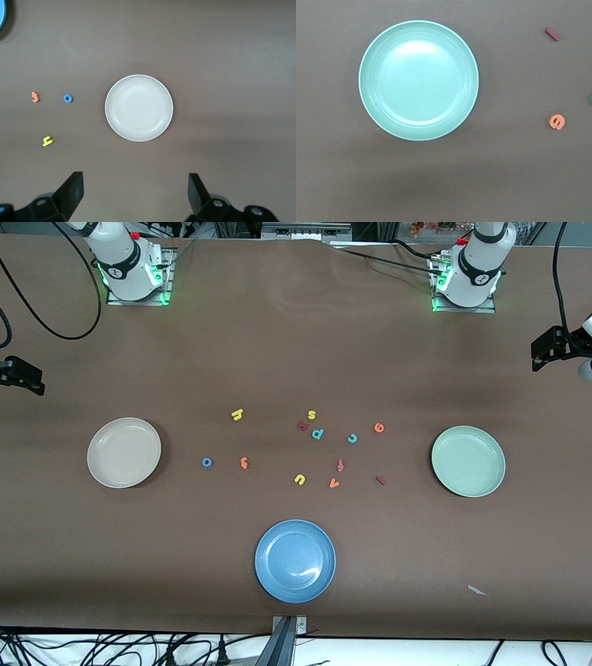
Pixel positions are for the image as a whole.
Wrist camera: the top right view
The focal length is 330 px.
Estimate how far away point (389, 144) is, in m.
0.583
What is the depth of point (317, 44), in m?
0.557
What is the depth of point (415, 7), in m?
0.543
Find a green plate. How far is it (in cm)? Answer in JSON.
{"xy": [417, 81], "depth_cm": 55.8}
